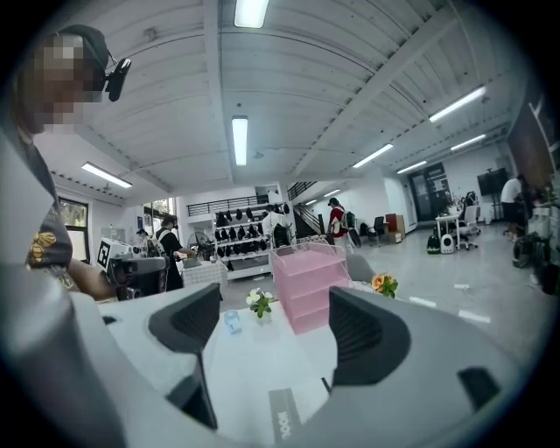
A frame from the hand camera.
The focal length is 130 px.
Prompt: How far into the scene is the spot at column 207, row 242, counting from the camera?
A: 3.13 metres B: 1.72 metres
Response: A

Prompt: Find the depth of the spot at column 312, row 146.
A: 2.67 metres B: 1.33 metres
Response: A

Prompt: Depth estimate for the spot at column 220, row 244, please.
A: 3.00 metres B: 5.06 metres
Response: A

Prompt: Give the depth of the spot at column 311, row 156 relative to the camera.
A: 4.48 metres B: 2.83 metres C: 1.13 metres D: 1.79 metres
Response: B

Prompt: What's the distance to the spot at column 292, row 103 from the camera position?
A: 10.77 metres B: 2.89 metres C: 5.58 metres D: 1.50 metres
Response: D

